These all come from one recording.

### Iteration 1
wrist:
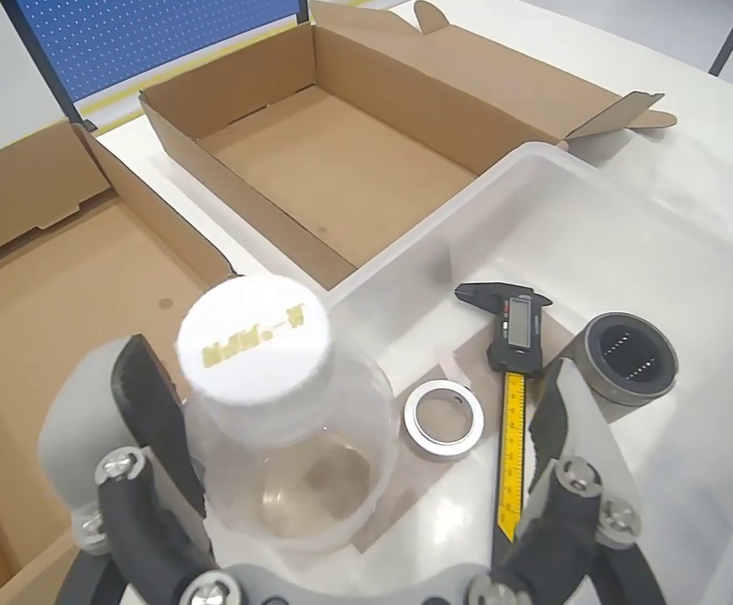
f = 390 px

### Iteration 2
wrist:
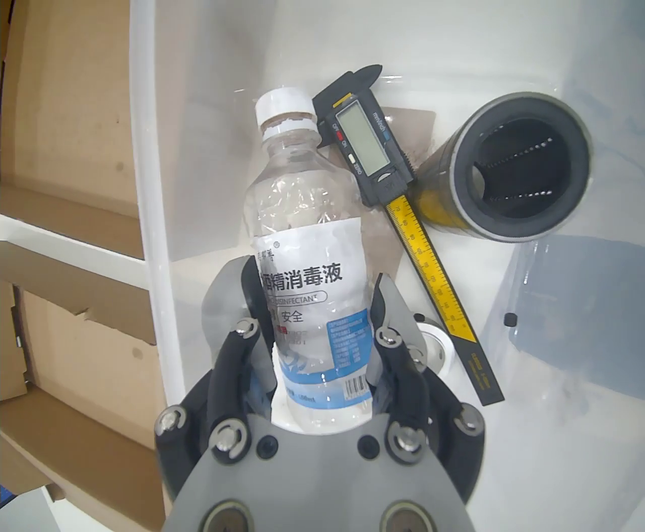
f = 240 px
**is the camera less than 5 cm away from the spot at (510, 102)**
no

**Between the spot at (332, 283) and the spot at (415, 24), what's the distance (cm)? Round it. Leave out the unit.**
16

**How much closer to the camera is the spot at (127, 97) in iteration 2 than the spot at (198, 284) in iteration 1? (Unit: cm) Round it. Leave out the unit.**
13

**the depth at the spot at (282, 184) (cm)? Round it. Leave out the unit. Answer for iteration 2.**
10

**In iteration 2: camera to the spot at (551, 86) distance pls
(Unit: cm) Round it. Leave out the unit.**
12

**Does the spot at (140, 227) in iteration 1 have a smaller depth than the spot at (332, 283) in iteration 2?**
no

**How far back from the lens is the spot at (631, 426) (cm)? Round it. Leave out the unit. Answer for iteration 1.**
25

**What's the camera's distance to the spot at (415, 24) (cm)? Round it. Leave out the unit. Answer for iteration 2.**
13

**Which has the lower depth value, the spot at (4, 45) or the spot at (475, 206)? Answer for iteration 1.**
spot at (475, 206)

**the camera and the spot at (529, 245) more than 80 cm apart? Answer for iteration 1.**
no

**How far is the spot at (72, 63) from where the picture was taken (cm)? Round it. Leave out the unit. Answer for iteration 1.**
180

